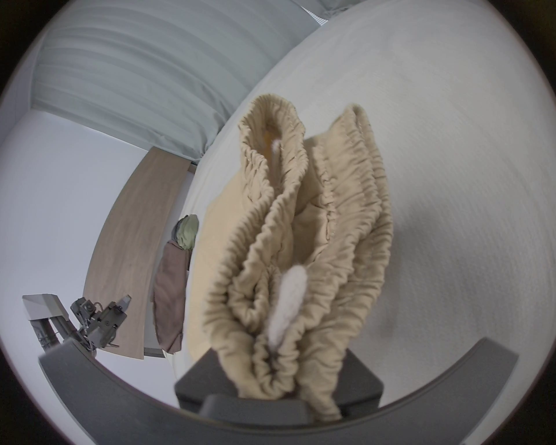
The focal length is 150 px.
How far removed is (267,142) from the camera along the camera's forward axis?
0.374 ft

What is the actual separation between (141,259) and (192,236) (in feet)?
2.144

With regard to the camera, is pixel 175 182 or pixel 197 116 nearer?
pixel 197 116

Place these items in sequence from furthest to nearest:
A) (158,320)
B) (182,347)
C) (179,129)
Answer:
(179,129), (158,320), (182,347)

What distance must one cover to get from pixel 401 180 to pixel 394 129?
3.9 cm

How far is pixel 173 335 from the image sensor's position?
289 mm

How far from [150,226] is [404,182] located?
115.1cm

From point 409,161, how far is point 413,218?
34mm

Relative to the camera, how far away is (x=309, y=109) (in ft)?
0.511

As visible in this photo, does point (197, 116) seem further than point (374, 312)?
Yes

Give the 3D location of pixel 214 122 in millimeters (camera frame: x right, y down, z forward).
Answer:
(-479, -759, 957)

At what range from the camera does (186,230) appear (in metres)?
0.407

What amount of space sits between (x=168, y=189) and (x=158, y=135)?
520mm

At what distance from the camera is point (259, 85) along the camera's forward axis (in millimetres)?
674

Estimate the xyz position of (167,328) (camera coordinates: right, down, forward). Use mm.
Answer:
(-309, 295, 308)

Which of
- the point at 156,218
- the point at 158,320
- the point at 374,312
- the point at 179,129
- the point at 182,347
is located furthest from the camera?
the point at 179,129

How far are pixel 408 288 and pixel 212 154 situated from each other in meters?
0.912

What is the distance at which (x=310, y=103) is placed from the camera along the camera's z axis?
159mm

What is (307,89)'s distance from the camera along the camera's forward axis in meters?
0.181

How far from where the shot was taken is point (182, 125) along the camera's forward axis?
3.059ft

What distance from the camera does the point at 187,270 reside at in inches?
14.45

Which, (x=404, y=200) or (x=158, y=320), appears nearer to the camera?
(x=404, y=200)

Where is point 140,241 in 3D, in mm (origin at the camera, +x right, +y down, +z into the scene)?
(-838, 111, 716)
